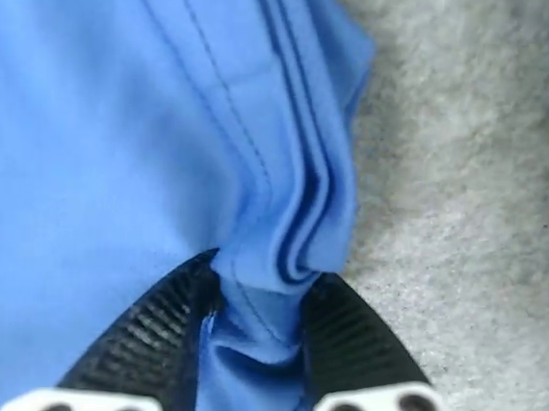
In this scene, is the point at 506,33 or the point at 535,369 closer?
the point at 506,33

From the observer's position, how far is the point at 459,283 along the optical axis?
0.121 metres

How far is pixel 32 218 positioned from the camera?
129 millimetres

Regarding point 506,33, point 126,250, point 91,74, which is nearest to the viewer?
point 506,33

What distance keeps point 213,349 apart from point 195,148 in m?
0.057

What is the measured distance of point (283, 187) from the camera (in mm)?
104

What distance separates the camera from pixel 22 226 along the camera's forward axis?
5.13 inches

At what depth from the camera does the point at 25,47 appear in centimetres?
10.7

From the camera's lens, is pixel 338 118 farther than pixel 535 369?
No

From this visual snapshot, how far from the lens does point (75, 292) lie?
0.138 meters

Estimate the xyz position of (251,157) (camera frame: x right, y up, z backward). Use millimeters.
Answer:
(-5, 12, -106)

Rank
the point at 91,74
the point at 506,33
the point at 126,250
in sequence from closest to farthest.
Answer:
the point at 506,33
the point at 91,74
the point at 126,250

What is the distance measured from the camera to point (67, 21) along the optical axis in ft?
0.340

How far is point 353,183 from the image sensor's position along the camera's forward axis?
0.325ft

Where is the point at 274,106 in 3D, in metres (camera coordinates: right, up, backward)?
(0.000, 0.022, -0.096)

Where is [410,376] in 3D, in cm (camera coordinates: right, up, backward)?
(2.7, -3.3, -8.5)

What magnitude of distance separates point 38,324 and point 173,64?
9.7 cm

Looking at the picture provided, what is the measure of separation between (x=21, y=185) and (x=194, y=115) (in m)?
0.056

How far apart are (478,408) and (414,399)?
0.095m

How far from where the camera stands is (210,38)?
9.4cm

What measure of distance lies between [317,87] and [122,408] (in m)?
0.071

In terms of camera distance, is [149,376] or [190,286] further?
[190,286]

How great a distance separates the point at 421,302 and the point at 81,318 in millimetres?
105
